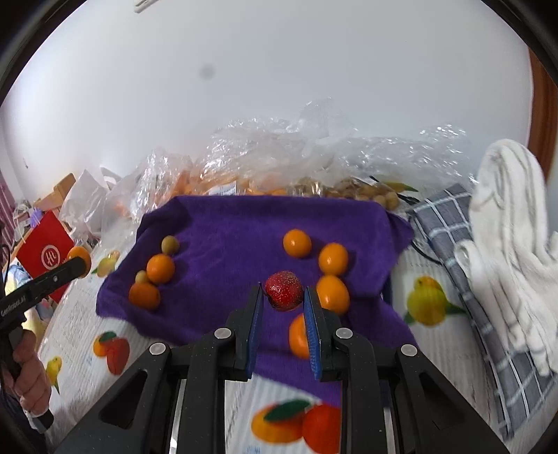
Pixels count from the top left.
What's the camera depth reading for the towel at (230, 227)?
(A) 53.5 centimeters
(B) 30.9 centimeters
(B)
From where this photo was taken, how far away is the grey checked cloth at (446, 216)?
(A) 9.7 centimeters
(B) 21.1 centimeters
(B)
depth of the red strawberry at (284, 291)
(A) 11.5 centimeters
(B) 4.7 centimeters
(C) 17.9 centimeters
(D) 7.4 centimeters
(A)
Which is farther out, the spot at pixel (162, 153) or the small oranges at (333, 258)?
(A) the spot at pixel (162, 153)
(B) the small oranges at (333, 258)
(A)
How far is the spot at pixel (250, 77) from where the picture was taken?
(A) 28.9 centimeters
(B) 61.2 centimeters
(A)
